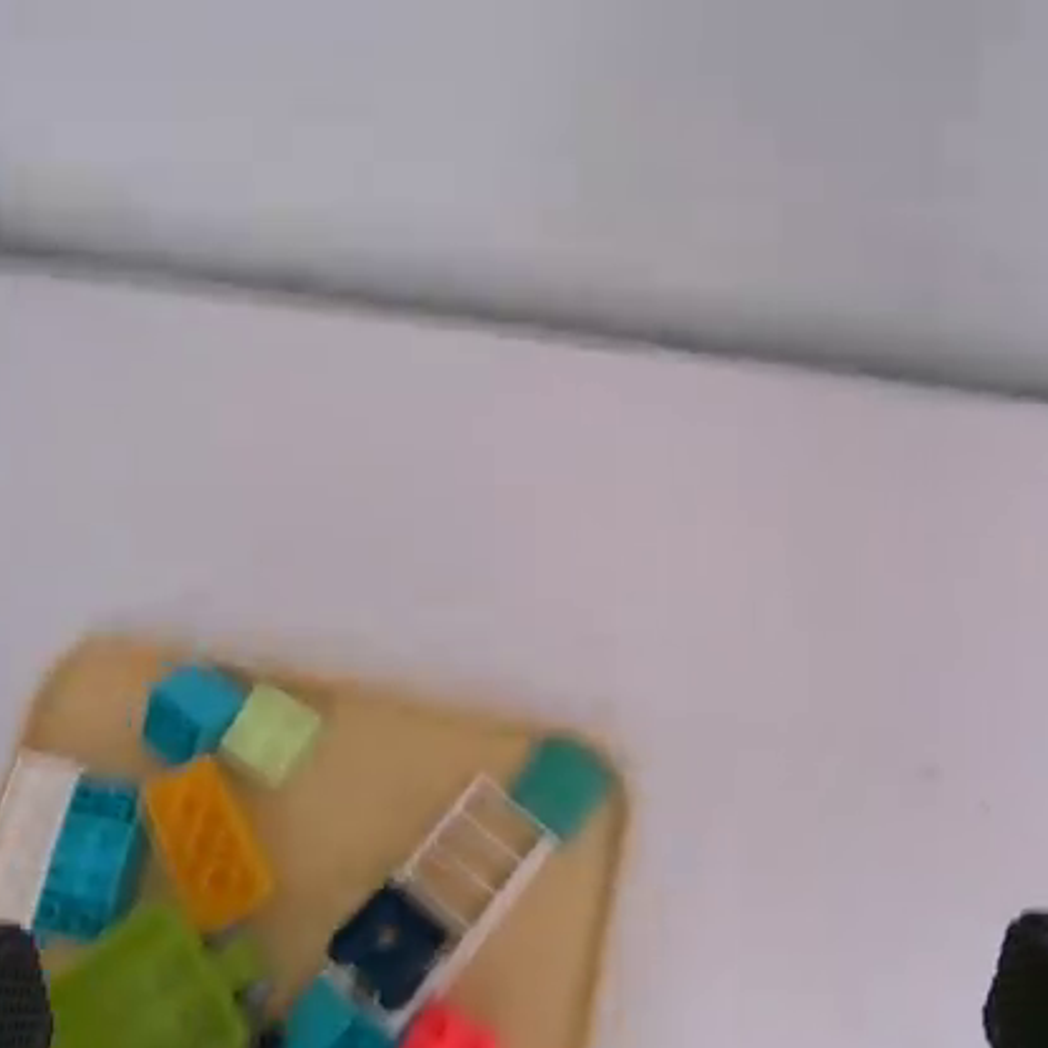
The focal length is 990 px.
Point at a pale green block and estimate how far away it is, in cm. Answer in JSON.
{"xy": [273, 731], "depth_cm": 40.9}
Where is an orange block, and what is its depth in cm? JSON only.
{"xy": [205, 844], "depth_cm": 39.6}
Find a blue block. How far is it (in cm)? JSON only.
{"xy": [195, 705], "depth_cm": 41.1}
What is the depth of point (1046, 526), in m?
0.43
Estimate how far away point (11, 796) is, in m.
0.42
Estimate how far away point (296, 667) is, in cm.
44.2
